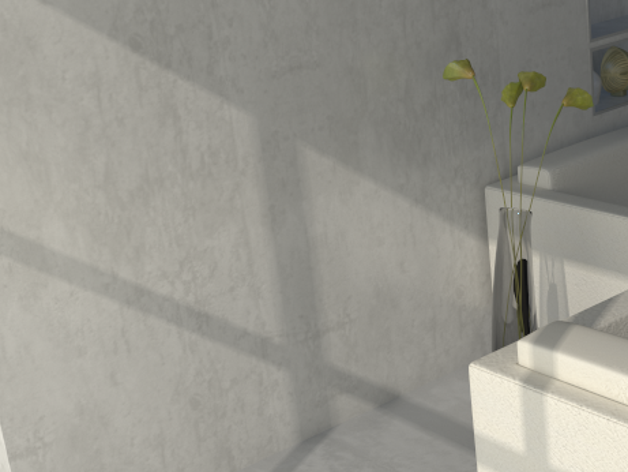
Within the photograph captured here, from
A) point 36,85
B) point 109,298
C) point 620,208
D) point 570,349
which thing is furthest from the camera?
point 620,208

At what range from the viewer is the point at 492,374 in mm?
2542

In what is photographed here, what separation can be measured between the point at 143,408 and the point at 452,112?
4.29ft

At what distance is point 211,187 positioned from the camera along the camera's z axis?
3250 mm

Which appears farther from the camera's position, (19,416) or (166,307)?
(166,307)

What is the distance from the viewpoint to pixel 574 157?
12.4 ft

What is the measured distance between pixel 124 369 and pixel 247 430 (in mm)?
464

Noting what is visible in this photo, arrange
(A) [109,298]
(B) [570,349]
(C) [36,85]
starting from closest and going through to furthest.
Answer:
(B) [570,349] < (C) [36,85] < (A) [109,298]

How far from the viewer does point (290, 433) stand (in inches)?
141

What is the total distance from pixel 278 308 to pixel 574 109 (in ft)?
4.26

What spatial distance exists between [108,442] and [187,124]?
0.87m

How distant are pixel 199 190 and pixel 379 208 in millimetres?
633

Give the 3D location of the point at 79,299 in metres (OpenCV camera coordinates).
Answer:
(-0.60, 0.16, 3.08)

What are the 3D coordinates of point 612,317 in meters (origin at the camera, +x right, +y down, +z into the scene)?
(0.68, 0.18, 2.74)

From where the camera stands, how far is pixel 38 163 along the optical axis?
2.94 metres

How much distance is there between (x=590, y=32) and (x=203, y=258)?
63.2 inches

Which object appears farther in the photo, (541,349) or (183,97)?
(183,97)

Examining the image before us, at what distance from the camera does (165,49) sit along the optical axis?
3.09m

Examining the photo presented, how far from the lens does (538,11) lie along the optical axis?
3857 mm

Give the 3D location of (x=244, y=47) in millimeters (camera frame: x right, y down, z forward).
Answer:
(-185, -504, 3227)

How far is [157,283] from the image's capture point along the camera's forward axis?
320cm

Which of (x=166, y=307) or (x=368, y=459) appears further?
(x=368, y=459)

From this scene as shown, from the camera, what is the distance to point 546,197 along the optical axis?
11.9ft
